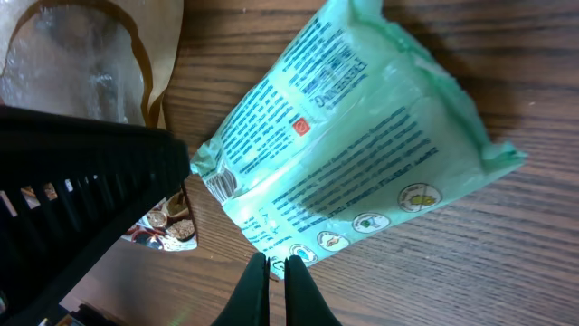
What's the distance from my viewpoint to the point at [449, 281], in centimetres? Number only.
12.7
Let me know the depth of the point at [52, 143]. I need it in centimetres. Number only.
7.4
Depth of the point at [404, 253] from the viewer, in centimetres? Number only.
13.2
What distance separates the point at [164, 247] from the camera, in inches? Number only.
8.1
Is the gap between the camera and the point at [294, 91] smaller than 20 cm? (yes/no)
yes
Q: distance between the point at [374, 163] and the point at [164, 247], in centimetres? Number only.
17.1
